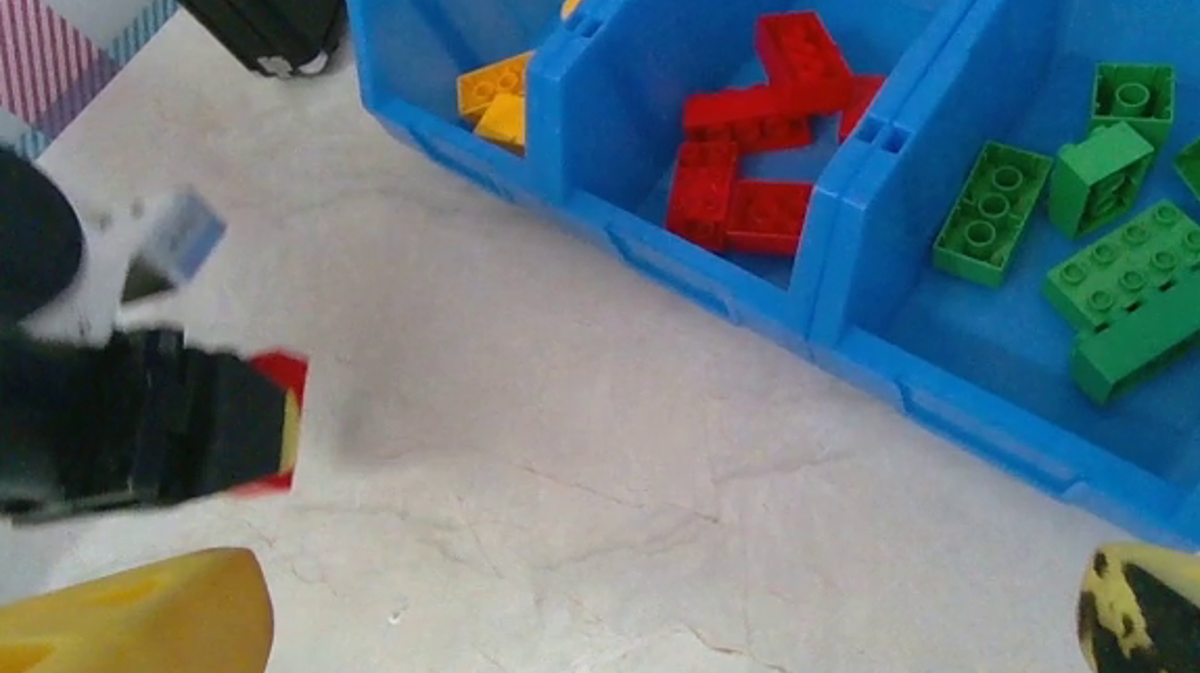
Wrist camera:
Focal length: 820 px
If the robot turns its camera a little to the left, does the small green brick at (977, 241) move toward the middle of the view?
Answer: no
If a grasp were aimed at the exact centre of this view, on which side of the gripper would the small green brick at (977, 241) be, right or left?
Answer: right
